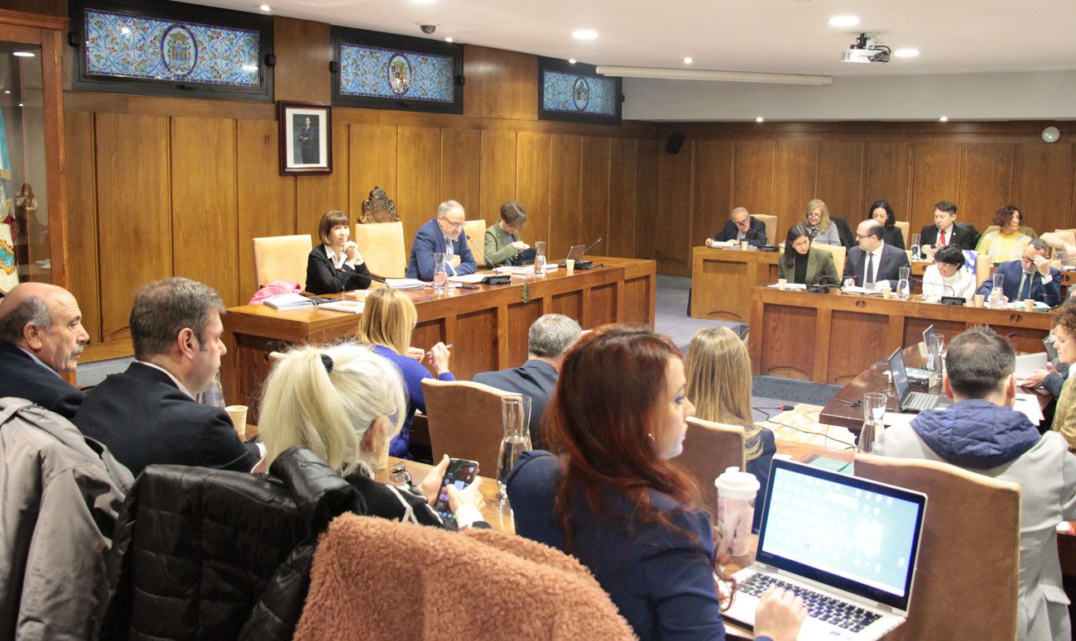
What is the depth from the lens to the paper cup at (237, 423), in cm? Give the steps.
Edge pixels: (241, 405), (241, 440)
True size across the view ≈ 10.8 cm
Apparent size = 440 - 405 = 35 px
Focal length ≈ 990 px
Depth = focal length · true size / apparent size = 990 · 10.8 / 35 = 305.5 cm
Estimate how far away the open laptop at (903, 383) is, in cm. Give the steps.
Edge pixels: (893, 352), (944, 406)
True size across the view ≈ 32.4 cm
Apparent size = √((944 - 893)² + (406 - 352)²) = 74 px
Depth = focal length · true size / apparent size = 990 · 32.4 / 74 = 433.5 cm
